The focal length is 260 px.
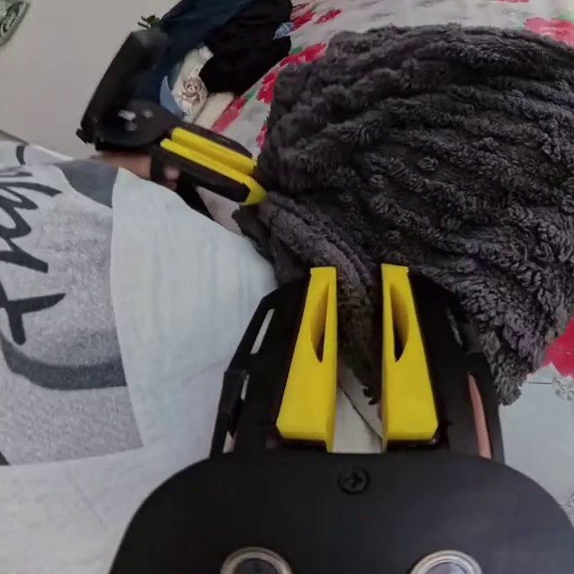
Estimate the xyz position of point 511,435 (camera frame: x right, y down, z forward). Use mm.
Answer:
(184, 134, 150)

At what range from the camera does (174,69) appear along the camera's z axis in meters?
0.636

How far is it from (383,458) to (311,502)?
0.018m

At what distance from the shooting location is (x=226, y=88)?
24.46 inches

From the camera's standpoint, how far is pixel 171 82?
0.657 m

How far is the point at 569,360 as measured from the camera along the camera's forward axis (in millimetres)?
129

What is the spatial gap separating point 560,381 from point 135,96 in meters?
1.113

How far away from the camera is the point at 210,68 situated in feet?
1.933

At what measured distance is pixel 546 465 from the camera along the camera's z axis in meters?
0.118

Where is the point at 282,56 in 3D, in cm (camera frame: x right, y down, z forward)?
(-4.6, -61.8, 55.6)

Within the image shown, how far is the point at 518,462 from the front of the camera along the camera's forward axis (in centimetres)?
13.7

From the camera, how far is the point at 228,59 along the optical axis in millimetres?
568

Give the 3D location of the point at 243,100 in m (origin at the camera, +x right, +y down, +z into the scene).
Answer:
(-0.140, -0.492, 0.605)

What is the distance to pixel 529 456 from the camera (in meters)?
0.132
